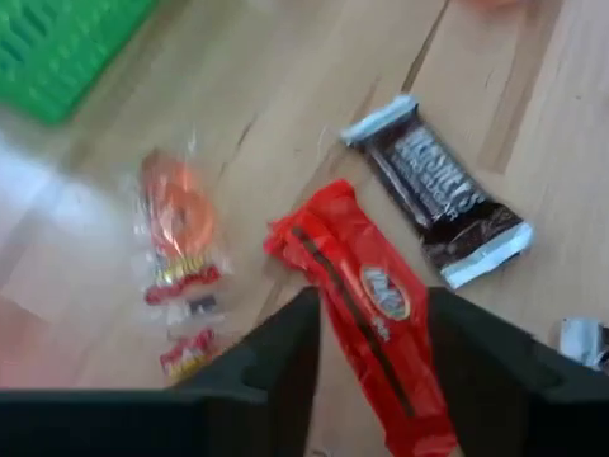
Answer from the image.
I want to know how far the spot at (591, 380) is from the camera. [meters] 0.057 metres
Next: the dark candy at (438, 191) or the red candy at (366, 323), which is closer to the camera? the red candy
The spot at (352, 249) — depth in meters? 0.124 metres
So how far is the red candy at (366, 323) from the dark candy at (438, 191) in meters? 0.052 metres
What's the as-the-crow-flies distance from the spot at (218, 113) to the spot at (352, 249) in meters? 0.091 metres
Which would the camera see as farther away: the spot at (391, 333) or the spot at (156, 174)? the spot at (156, 174)
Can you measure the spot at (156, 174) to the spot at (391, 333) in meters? 0.115 metres
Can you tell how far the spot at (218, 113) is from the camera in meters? 0.176 metres
